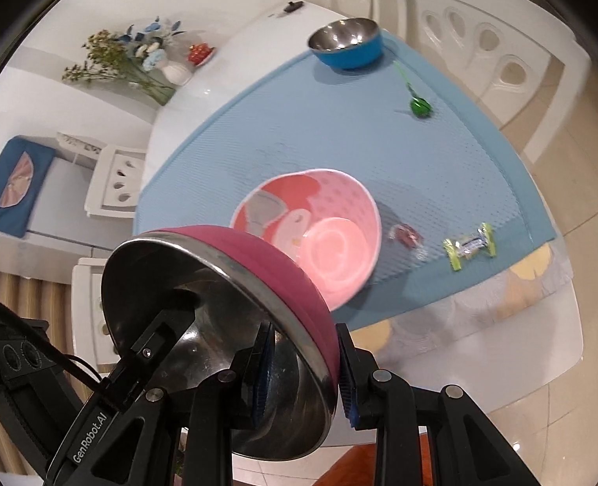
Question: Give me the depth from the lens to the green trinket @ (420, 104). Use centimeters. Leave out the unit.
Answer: 21.6

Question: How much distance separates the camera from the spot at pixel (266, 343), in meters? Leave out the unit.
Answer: 0.097

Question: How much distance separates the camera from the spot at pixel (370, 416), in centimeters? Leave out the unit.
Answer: 5.6

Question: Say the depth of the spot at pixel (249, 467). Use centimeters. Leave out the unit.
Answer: 89.0

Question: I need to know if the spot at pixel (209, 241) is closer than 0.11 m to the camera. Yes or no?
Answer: Yes.

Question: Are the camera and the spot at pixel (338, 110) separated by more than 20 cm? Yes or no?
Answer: Yes.

